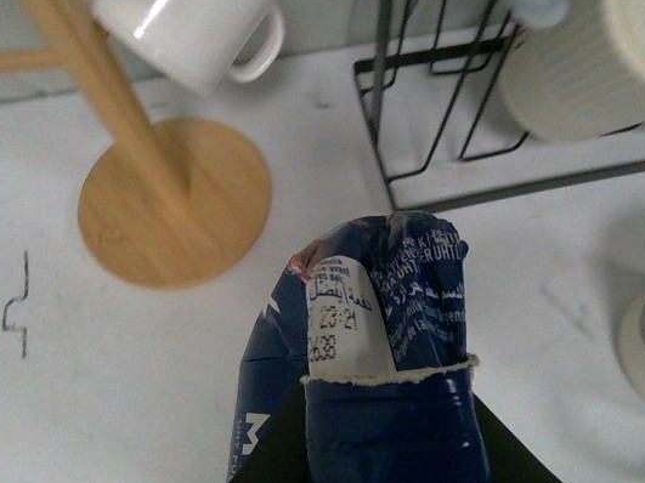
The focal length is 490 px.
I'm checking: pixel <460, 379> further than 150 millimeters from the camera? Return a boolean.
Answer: false
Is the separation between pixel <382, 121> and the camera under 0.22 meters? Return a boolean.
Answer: false
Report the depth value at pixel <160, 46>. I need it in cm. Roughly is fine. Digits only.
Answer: 20
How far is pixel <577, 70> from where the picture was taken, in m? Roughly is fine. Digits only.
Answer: 0.21
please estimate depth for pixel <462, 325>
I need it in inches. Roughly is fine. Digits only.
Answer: 3
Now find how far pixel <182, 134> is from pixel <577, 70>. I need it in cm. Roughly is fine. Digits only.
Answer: 24
